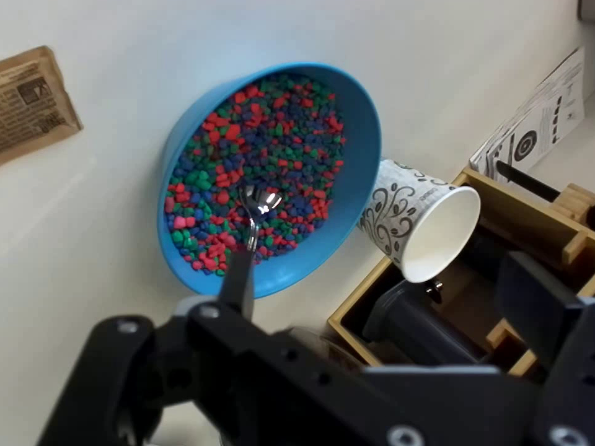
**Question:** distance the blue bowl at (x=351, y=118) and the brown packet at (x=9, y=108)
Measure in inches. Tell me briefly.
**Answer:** Best guess: 8.4 inches.

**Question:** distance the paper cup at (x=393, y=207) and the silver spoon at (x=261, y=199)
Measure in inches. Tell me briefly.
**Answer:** Best guess: 4.2 inches.

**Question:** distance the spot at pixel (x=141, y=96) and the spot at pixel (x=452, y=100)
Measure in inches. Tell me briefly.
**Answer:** Best guess: 12.9 inches.

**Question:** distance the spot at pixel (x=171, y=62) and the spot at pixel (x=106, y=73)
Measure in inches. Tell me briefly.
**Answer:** Best guess: 1.6 inches.

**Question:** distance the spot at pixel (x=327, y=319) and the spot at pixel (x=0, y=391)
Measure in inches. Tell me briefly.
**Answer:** Best guess: 13.4 inches.

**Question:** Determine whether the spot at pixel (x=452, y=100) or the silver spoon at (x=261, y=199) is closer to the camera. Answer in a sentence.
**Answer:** I'd say the silver spoon at (x=261, y=199).

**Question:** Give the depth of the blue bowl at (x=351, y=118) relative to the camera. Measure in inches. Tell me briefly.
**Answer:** Depth: 13.1 inches.

